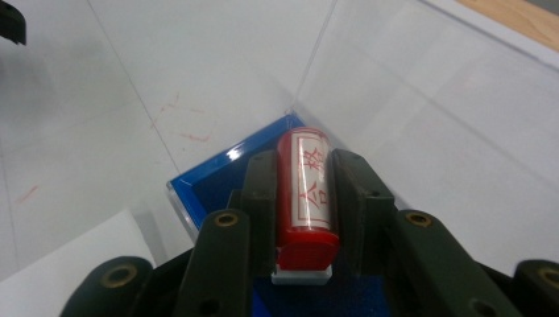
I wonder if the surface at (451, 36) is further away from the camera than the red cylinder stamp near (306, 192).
yes
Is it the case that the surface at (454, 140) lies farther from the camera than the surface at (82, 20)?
no
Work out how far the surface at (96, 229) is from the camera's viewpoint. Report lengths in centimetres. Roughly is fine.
15
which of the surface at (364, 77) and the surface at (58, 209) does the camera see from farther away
surface at (364, 77)
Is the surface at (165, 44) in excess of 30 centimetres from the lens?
no
